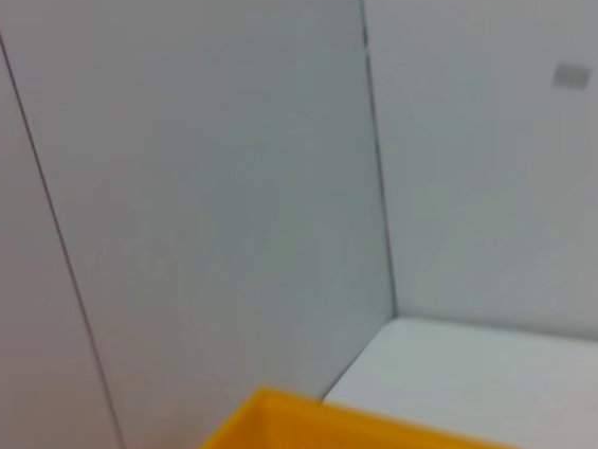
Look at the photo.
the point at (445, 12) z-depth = 0.635 m
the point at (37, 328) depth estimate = 0.388 m
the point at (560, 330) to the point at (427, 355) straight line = 0.146 m
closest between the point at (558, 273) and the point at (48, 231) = the point at (48, 231)
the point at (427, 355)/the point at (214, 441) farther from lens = the point at (427, 355)
